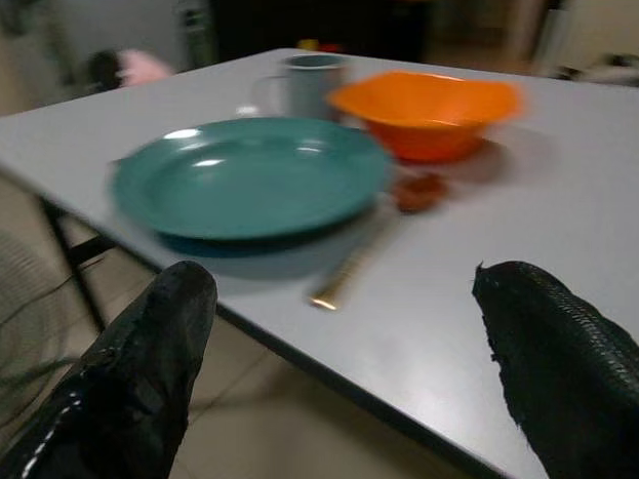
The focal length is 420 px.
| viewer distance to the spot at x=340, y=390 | 22.6 cm. |
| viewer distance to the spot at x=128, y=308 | 7.6 cm. |
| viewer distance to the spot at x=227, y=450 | 84.2 cm. |
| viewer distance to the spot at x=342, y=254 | 29.9 cm. |
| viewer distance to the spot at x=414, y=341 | 23.7 cm. |
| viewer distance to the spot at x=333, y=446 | 83.5 cm. |
